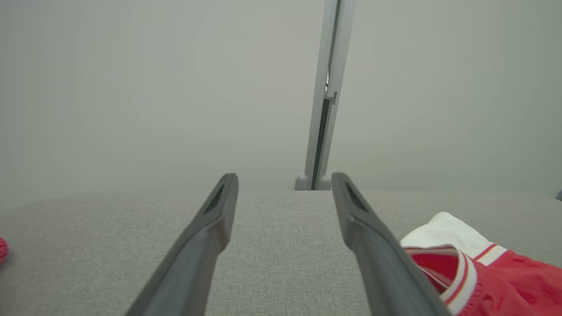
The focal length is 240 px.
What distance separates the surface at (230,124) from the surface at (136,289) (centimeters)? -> The distance is about 50.0cm.
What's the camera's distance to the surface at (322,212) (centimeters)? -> The depth is 35.4cm.
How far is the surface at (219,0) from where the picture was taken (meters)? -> Depth: 0.555m.
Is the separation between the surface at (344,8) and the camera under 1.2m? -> yes
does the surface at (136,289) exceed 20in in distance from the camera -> no
